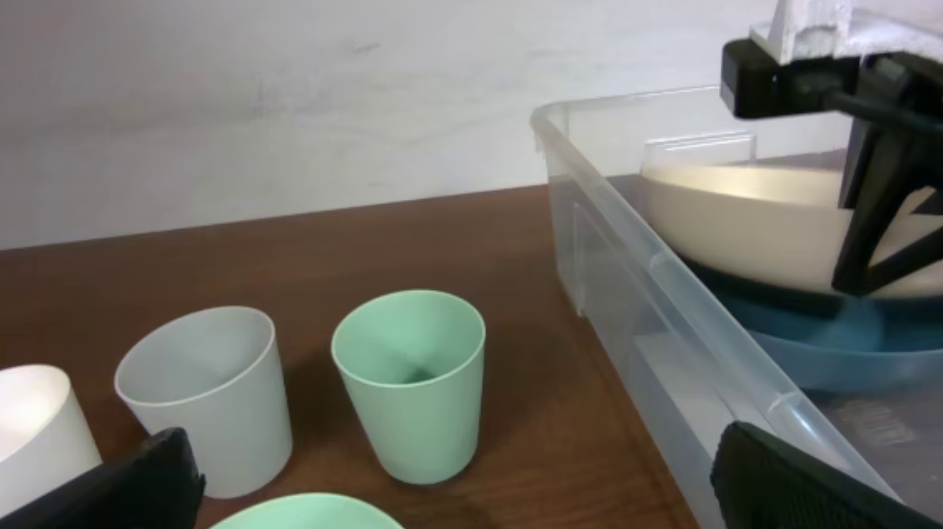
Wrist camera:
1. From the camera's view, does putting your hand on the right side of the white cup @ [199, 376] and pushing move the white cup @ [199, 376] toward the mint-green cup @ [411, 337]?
No.
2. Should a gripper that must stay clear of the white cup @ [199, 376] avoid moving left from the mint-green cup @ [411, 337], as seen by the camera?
Yes.
